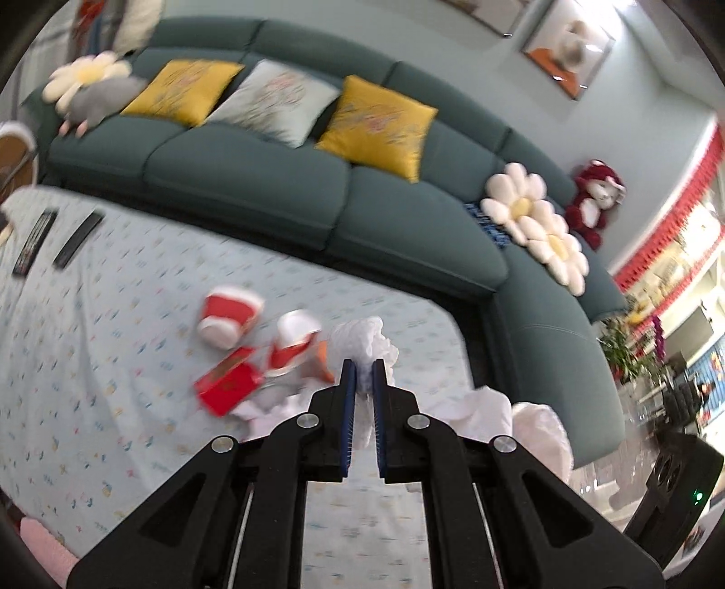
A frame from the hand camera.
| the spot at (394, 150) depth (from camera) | 40 in |
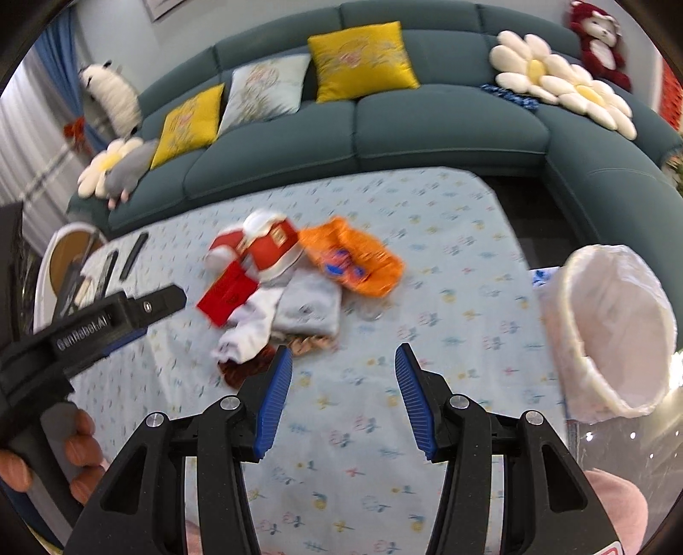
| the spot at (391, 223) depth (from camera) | 15 in |
